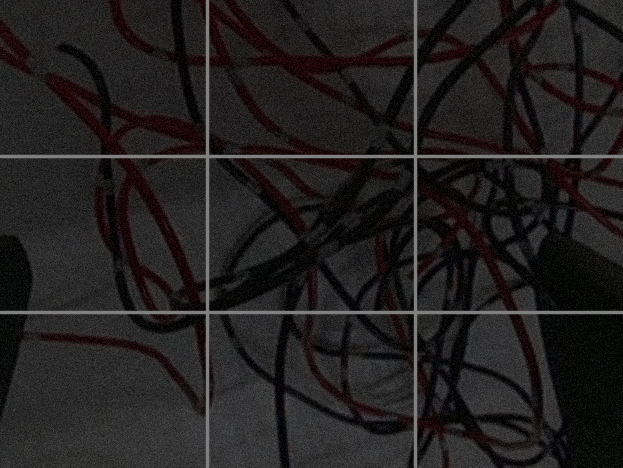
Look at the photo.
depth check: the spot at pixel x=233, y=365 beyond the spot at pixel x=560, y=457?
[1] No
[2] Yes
1
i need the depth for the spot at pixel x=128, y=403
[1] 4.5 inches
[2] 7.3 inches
2
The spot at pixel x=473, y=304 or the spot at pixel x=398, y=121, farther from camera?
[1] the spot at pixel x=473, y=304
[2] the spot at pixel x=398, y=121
1
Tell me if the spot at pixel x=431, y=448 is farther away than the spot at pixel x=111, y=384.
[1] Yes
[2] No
1
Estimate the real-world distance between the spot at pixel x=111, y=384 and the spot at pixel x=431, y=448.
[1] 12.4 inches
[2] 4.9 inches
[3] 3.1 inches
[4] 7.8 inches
3
